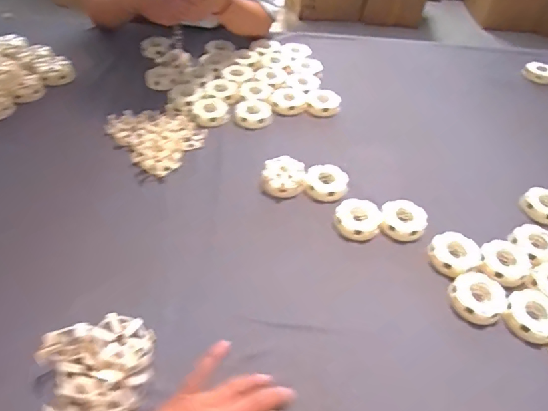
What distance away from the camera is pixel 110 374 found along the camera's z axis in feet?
1.493

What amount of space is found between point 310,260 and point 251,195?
145 millimetres

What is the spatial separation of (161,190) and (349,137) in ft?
1.178

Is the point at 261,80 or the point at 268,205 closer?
the point at 268,205

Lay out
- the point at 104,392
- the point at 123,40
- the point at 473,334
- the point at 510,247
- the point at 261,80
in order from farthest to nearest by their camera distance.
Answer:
the point at 123,40 > the point at 261,80 > the point at 510,247 > the point at 473,334 > the point at 104,392

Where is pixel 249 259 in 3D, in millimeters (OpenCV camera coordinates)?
(-36, 77, 614)

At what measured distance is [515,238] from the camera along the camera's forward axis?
0.641 metres

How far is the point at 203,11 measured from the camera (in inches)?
32.69

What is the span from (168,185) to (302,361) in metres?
0.349

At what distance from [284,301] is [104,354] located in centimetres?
23.3

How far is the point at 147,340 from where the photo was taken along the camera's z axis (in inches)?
19.56

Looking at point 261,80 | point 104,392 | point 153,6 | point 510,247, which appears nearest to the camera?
point 104,392

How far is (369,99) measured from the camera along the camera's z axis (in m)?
0.894

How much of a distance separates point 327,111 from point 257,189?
0.252 metres

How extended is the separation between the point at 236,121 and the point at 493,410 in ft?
1.955

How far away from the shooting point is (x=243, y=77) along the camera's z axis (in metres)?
0.903

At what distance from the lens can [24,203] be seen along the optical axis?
0.691 metres

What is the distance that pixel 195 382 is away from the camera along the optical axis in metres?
0.426

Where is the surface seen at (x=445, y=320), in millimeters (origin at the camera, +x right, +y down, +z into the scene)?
(223, 150, 562)

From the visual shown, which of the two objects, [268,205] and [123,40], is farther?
[123,40]

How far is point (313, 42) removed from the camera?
3.446 ft

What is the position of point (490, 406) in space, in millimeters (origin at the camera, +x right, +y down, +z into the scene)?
(251, 232, 499)

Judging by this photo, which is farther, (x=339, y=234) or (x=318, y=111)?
(x=318, y=111)
